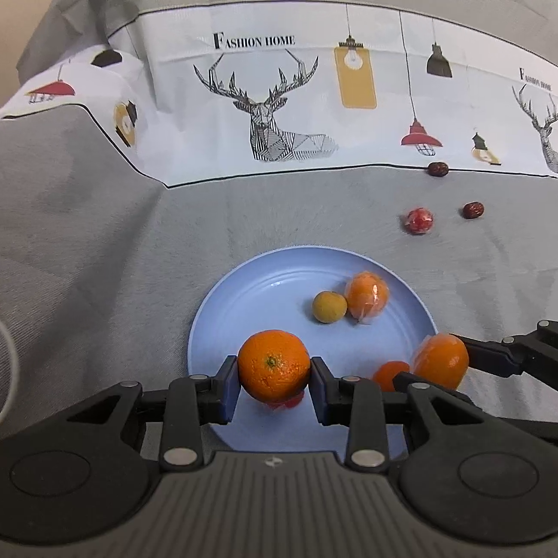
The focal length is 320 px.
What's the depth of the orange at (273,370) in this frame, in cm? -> 13.1 centimeters, roughly.
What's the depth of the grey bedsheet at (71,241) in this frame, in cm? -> 19.4 centimeters, roughly.
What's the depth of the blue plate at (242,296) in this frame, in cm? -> 27.0 centimeters, roughly.
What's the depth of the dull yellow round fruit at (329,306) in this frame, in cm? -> 25.7 centimeters, roughly.
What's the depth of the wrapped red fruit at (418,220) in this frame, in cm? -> 33.1 centimeters, roughly.
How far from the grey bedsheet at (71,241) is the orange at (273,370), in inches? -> About 6.8 inches.
